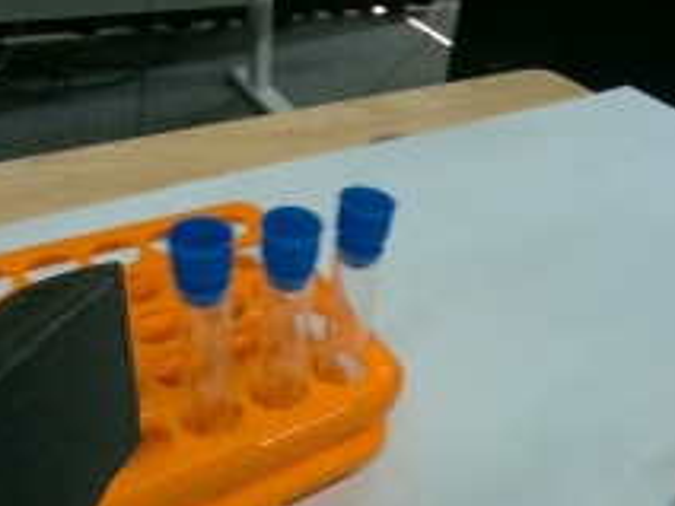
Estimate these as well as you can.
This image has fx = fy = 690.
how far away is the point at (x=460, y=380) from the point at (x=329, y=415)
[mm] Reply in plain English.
That's roughly 96 mm.
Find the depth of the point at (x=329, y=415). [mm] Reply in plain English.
222 mm.
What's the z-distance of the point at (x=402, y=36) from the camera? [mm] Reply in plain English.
2457 mm.
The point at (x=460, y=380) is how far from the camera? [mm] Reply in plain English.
Close to 300 mm.
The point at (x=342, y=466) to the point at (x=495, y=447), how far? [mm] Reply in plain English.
Roughly 69 mm in a straight line.
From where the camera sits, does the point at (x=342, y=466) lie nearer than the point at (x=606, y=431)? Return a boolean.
true
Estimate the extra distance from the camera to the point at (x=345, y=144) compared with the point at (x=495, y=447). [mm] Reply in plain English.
Looks like 235 mm.
